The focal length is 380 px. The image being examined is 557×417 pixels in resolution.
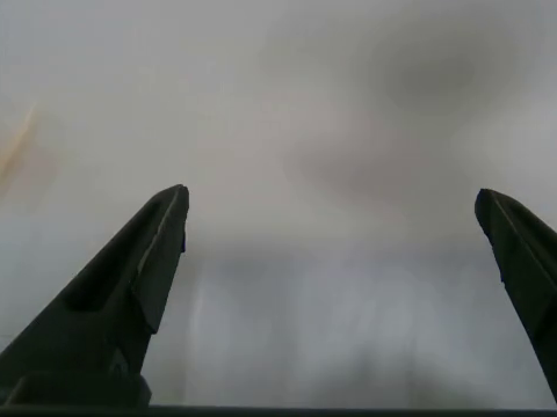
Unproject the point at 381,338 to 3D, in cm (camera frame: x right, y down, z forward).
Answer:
(18.9, 23.9, 68.1)

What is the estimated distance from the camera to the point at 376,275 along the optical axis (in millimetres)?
709

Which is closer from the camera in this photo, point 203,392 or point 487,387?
point 487,387

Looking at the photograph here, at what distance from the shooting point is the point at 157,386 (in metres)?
0.89

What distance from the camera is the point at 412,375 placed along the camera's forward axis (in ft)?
2.08

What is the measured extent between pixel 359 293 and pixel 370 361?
0.410ft

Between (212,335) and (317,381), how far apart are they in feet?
1.04

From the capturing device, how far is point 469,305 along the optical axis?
599 millimetres

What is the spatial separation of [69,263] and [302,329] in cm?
46.1

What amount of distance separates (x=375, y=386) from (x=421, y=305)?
6.72 inches

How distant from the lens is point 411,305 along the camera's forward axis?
65.7 cm

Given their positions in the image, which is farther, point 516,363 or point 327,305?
point 327,305

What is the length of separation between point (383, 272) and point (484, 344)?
0.668 ft

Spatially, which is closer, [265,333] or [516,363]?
[516,363]

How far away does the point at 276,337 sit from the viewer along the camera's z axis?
2.714 ft

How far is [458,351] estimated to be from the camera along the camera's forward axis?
0.59 meters

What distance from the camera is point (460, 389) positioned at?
583 millimetres

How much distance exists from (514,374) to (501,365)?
0.02m

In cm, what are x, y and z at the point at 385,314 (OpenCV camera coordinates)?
(19.8, 19.5, 68.4)

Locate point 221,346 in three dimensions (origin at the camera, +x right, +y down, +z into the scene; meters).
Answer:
(-0.136, 0.334, 0.924)

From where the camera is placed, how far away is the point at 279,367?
0.81 meters
